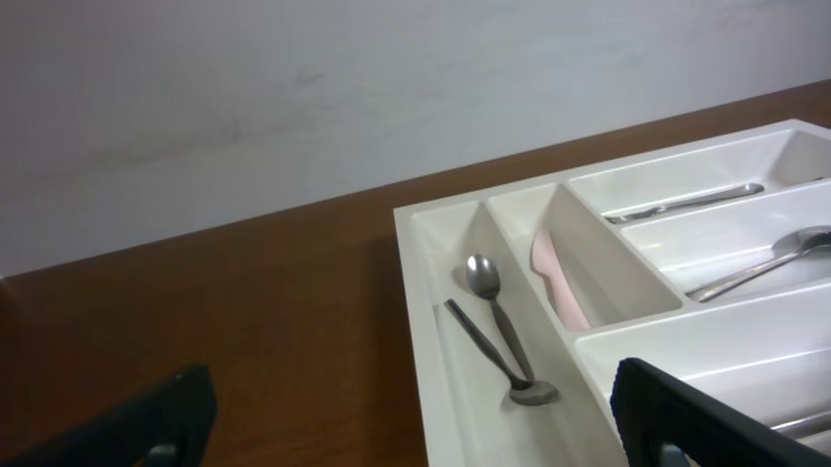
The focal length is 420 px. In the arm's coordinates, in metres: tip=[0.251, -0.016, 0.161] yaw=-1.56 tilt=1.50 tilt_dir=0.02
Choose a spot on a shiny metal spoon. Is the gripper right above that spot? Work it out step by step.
Shiny metal spoon: pixel (533, 393)
Going straight down, the gripper lands: below the image
Offset right in the image ~ 0.046 m
Offset up in the image ~ 0.117 m
Image right, in the arm's axes = (cos(yaw), sin(yaw)) = (cos(-1.56), sin(-1.56)) = (0.011, -1.000)
Image up, in the arm's axes = (-sin(yaw), cos(yaw)) = (1.000, 0.011)
Move = offset right * image right + offset up * image up = 0.046 * (0.011, -1.000) + 0.117 * (1.000, 0.011) = (0.118, -0.045) m
New position = tip + move = (0.251, -0.016) + (0.118, -0.045) = (0.369, -0.061) m
Distance to move = sqrt(0.118**2 + (-0.045)**2) = 0.126 m
Lined up (within 0.02 m)? 0.126 >= 0.02, so no
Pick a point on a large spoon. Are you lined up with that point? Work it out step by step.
Large spoon: pixel (809, 240)
Going straight down, the gripper lands: below the image
Offset right in the image ~ 0.298 m
Offset up in the image ~ 0.228 m
Image right, in the arm's axes = (cos(yaw), sin(yaw)) = (cos(-1.56), sin(-1.56)) = (0.011, -1.000)
Image up, in the arm's axes = (-sin(yaw), cos(yaw)) = (1.000, 0.011)
Move = offset right * image right + offset up * image up = 0.298 * (0.011, -1.000) + 0.228 * (1.000, 0.011) = (0.231, -0.295) m
New position = tip + move = (0.251, -0.016) + (0.231, -0.295) = (0.482, -0.311) m
Distance to move = sqrt(0.231**2 + (-0.295)**2) = 0.375 m
Lined up (within 0.02 m)? 0.375 >= 0.02, so no
